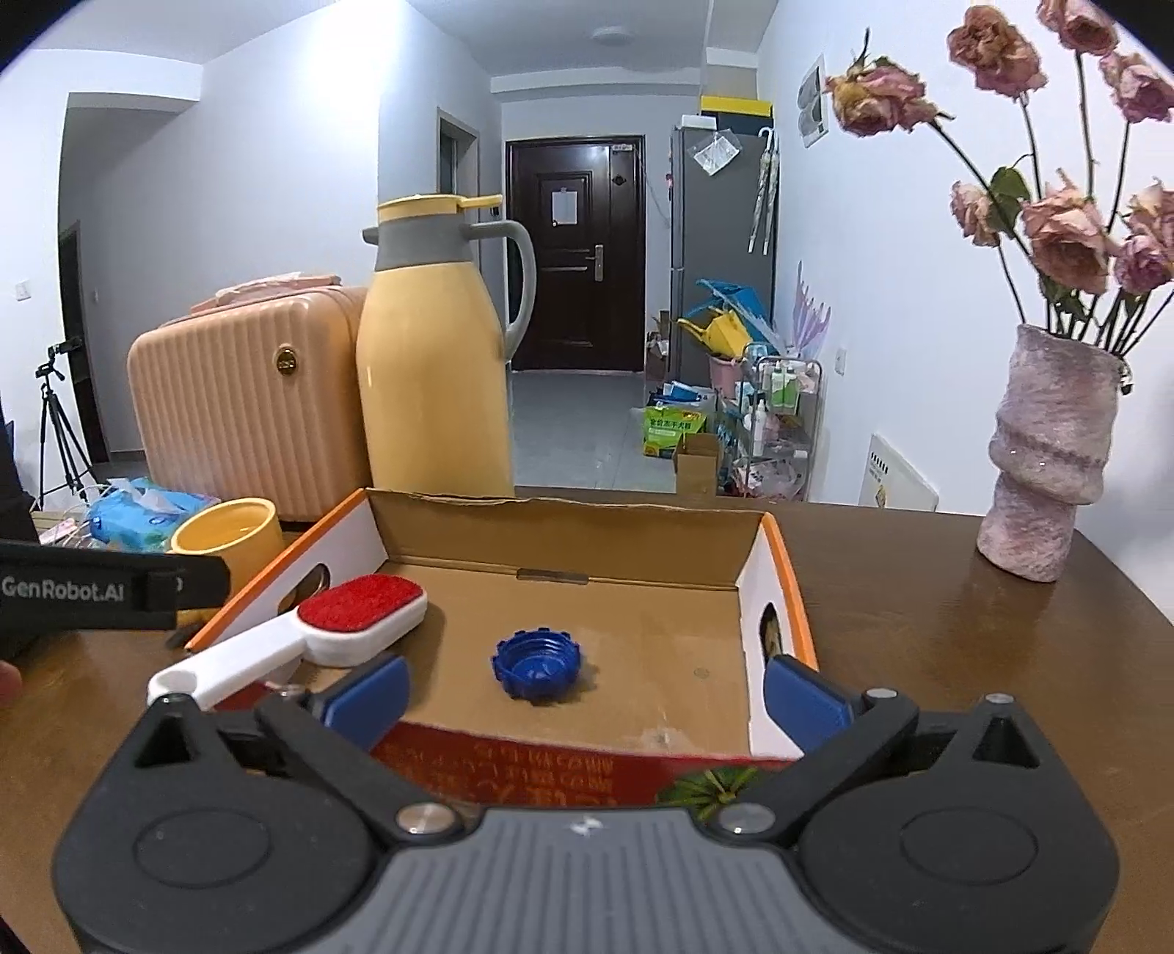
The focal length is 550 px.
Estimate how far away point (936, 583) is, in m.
0.43
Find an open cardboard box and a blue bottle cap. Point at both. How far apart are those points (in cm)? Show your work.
Open cardboard box: at (345, 536), depth ≈ 40.5 cm
Blue bottle cap: at (540, 661), depth ≈ 33.0 cm
Gap in the image plane ≈ 18.0 cm
Depth gap = 40.5 − 33.0 = 7.5 cm
Straight-line distance = √(gap in the image plane² + depth gap²) = √(18.0² + 7.5²) = 19.5 cm
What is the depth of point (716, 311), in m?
2.58
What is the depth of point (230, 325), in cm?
41.5
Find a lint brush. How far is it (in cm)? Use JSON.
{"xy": [360, 599], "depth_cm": 32.6}
